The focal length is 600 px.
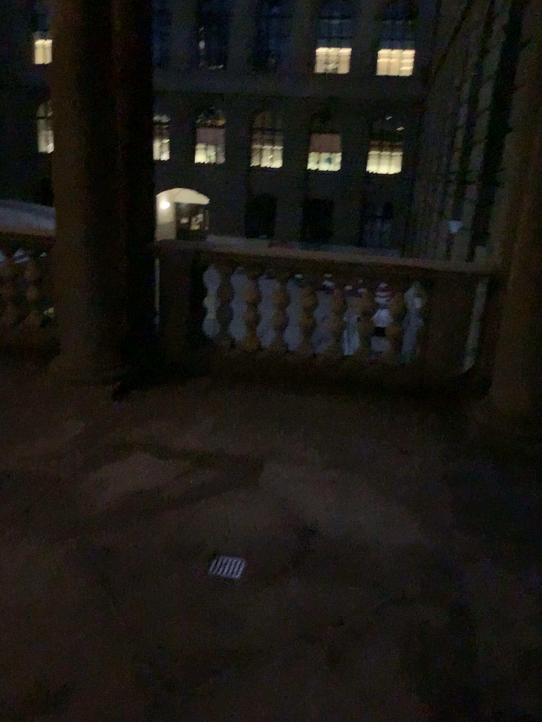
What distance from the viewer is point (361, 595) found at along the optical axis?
2352 mm

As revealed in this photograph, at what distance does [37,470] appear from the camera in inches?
124

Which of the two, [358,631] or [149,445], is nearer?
[358,631]

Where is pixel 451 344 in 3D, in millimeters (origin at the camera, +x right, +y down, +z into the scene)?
(1332, -66, 4391)

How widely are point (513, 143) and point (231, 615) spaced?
349cm

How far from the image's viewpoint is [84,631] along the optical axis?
82.0 inches

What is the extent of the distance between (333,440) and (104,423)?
1.43 metres

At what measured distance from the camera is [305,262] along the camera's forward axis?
14.5 feet

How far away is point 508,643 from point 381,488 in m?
1.12

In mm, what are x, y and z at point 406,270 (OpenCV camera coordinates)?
(986, -595, 4324)

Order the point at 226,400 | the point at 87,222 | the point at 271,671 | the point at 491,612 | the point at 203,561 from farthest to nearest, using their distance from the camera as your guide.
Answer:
the point at 226,400 → the point at 87,222 → the point at 203,561 → the point at 491,612 → the point at 271,671

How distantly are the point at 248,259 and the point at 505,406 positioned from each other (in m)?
2.09

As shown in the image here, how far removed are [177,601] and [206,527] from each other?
1.69ft

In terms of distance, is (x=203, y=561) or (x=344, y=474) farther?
(x=344, y=474)

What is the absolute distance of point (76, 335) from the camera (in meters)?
4.09

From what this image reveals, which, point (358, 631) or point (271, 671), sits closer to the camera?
point (271, 671)

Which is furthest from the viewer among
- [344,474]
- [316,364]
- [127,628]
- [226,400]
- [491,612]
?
[316,364]

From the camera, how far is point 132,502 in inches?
115

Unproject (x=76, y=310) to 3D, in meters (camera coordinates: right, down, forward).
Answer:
(-1.31, -0.29, 4.04)

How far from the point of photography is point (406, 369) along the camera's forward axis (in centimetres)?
455

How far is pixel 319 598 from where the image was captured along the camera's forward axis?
232cm

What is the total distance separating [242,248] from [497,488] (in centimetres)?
244

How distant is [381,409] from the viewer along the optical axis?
13.9 ft
